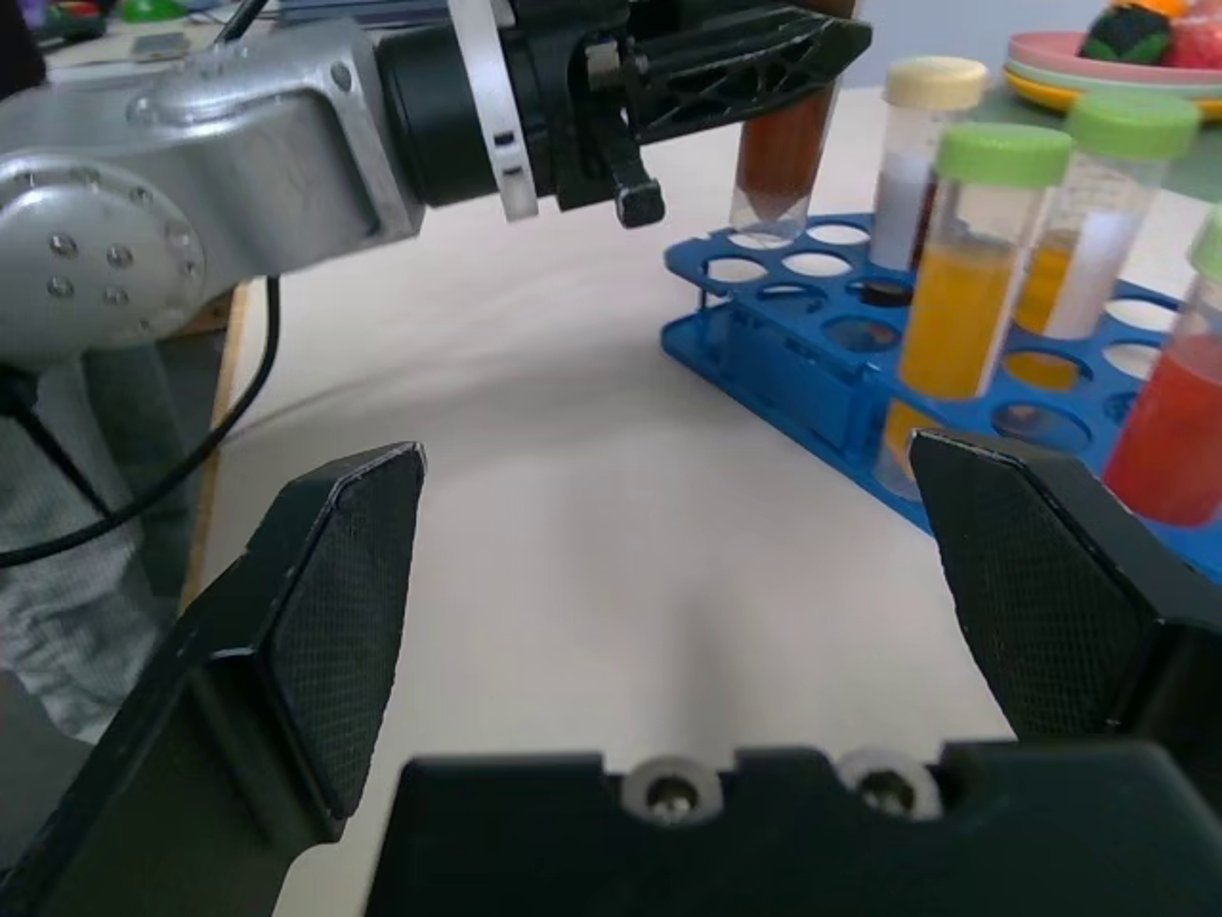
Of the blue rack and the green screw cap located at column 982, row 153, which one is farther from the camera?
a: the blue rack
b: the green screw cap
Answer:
a
